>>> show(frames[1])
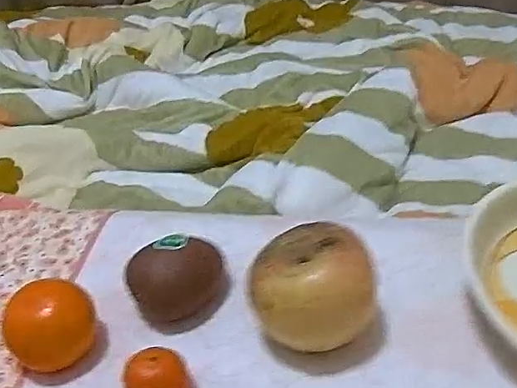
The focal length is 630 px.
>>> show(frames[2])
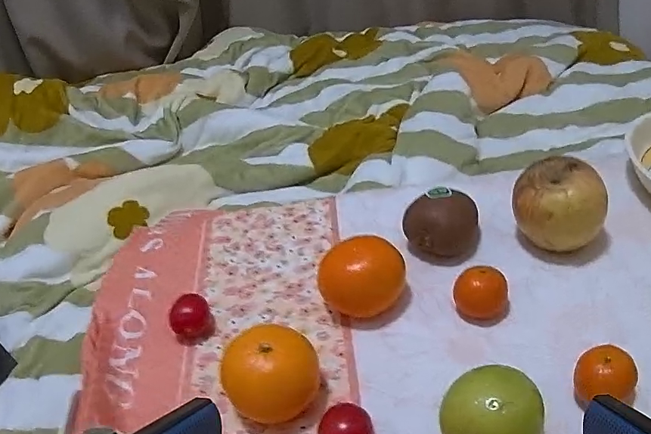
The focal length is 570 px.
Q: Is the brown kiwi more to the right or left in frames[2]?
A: Right.
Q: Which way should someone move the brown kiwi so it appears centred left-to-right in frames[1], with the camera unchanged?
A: Right.
